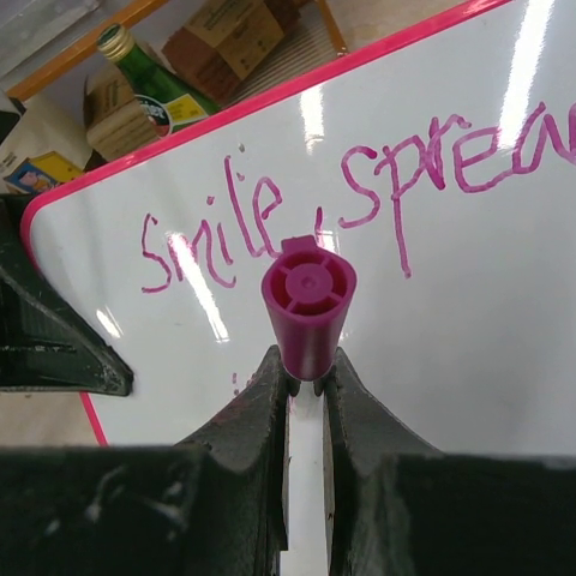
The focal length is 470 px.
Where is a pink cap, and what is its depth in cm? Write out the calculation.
Location: (309, 285)
Endpoints: (263, 294), (343, 319)
Size in the image = √((343 - 263)² + (319 - 294)²) = 84 px
Physical size ≈ 1.4 cm
Distance = focal length · physical size / size in the image = 470 · 1.4 / 84 = 7.8 cm
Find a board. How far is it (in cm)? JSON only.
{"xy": [501, 162], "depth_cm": 17.0}
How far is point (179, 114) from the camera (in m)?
0.414
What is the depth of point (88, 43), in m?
0.461
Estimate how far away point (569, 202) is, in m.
0.166
